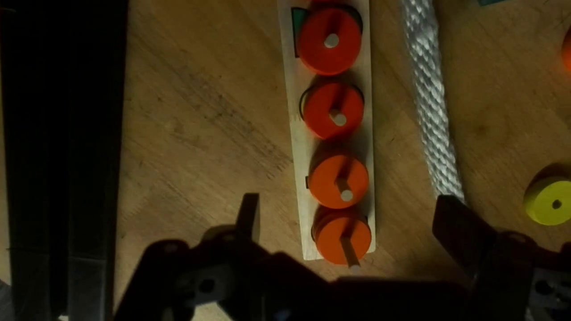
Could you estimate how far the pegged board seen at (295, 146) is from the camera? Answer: 21.0 cm or so.
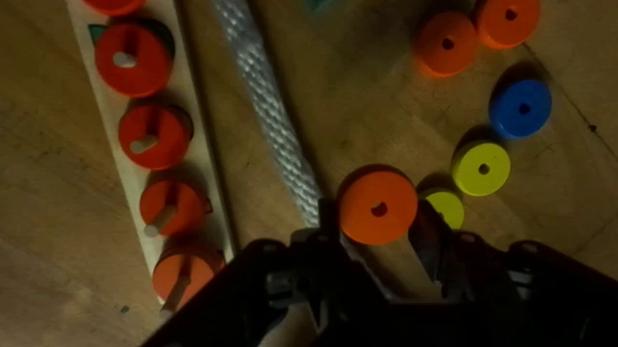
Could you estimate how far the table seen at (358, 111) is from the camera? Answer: 22.0 cm or so.
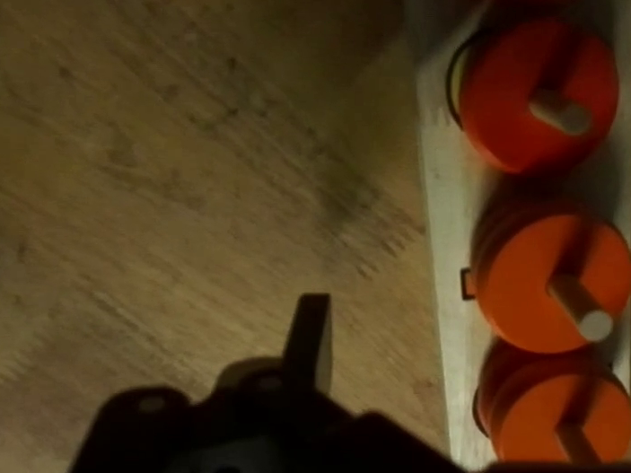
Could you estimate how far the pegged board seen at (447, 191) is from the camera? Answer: 15.8 cm or so.
